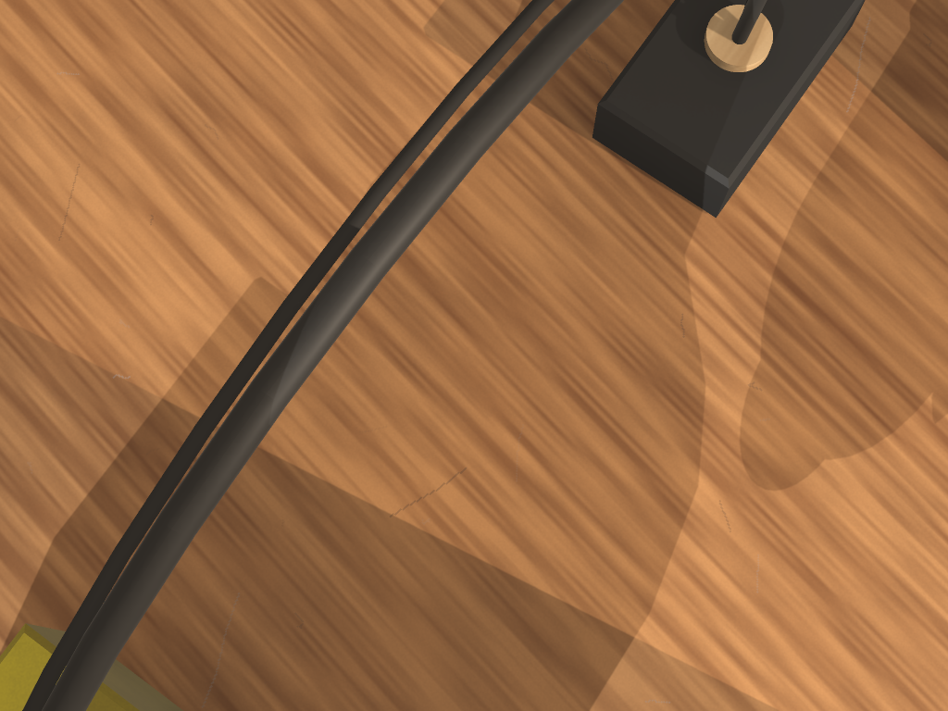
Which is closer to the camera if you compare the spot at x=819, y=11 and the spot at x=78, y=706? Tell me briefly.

The spot at x=78, y=706 is the nearer one.

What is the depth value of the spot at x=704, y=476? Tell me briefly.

Estimated at 48.9 cm.

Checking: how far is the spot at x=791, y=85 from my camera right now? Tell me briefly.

Maybe 48.7 cm.

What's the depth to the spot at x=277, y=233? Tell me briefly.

About 51.2 cm from the camera.

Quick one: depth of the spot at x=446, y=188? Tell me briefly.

I'd estimate 18.7 cm.

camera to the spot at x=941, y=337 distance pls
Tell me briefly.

Depth: 49.9 cm.

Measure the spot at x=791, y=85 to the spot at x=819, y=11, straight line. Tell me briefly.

The distance is about 2.9 cm.

